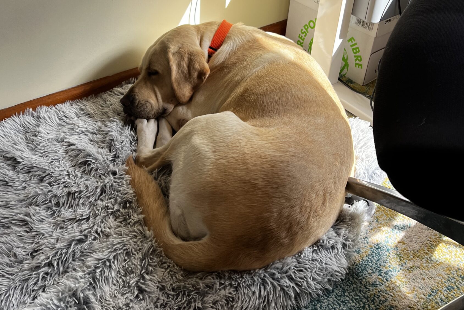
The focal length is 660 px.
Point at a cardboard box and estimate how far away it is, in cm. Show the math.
Pixel: (355, 43)
Endpoints: (289, 10), (380, 58)
Span in pixels = √((380 − 289)² + (58 − 10)²) = 103 px
Actual span ≈ 25.3 cm
Distance = focal length × actual span ÷ span in pixels = 660 × 25.3 ÷ 103 = 162.1 cm
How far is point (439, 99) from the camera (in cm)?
79.4
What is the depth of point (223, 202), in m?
1.04
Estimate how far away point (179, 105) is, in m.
1.37
